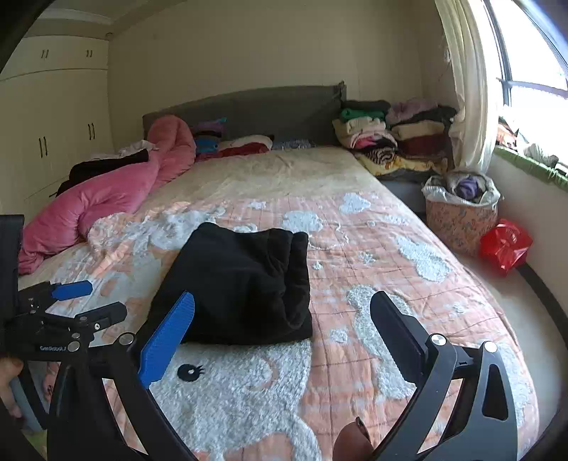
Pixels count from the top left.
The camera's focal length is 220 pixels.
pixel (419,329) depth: 0.07 m
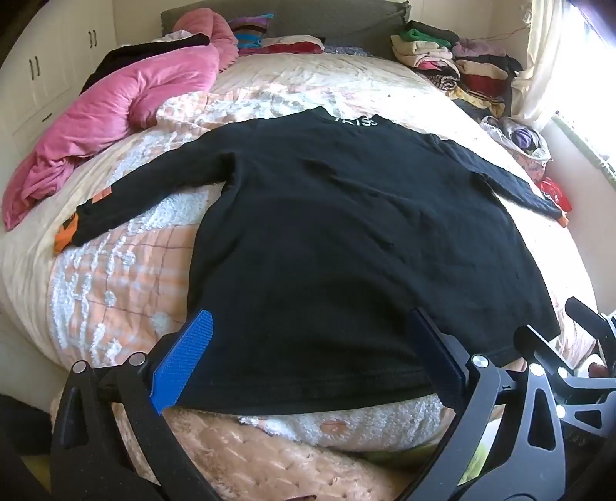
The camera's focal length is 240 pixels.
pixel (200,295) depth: 0.18 m
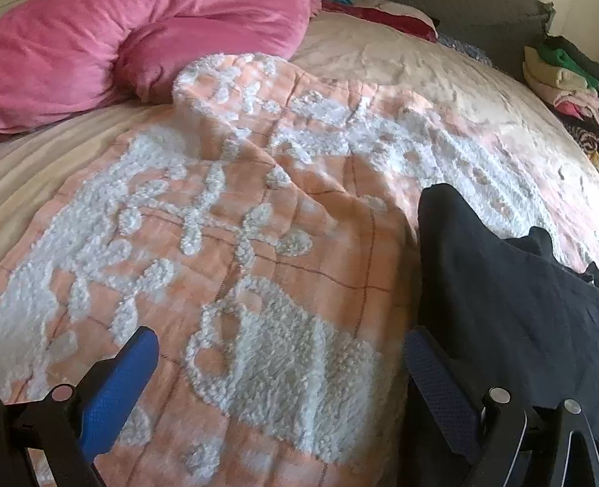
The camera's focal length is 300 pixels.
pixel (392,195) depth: 0.22 m
